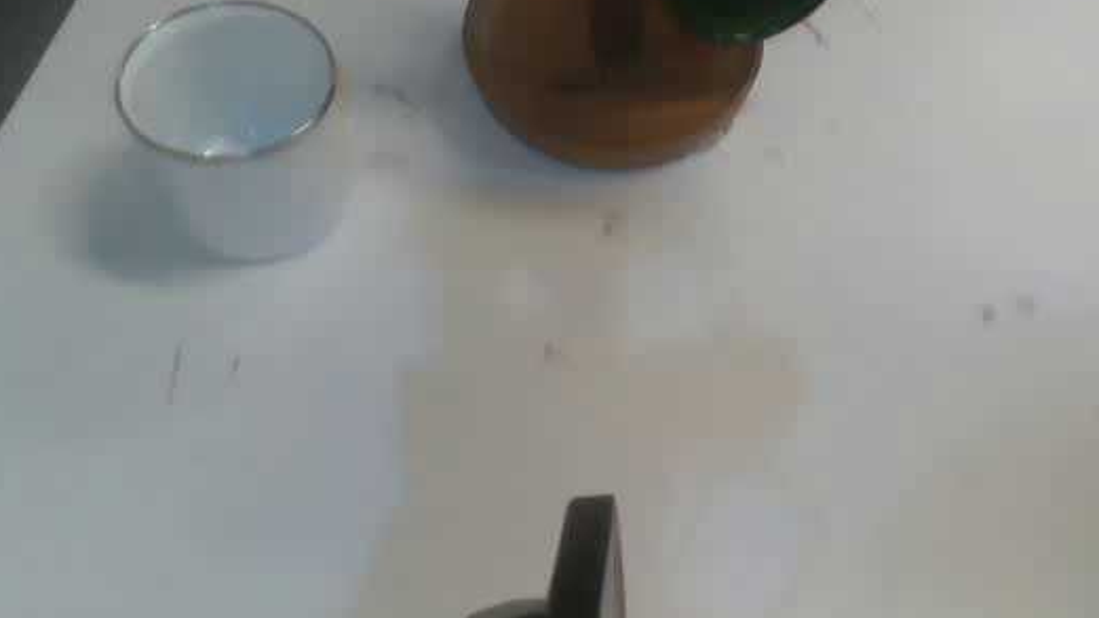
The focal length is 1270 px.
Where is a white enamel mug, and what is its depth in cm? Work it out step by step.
Location: (228, 87)
Edges: (183, 12), (321, 239)
Span in pixels = √((321 − 183)² + (239 − 12)²) = 266 px
True span ≈ 11.2 cm
Distance = focal length × true span ÷ span in pixels = 1270 × 11.2 ÷ 266 = 53.5 cm
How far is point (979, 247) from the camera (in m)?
0.61
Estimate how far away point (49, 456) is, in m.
0.52
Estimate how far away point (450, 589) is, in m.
0.50
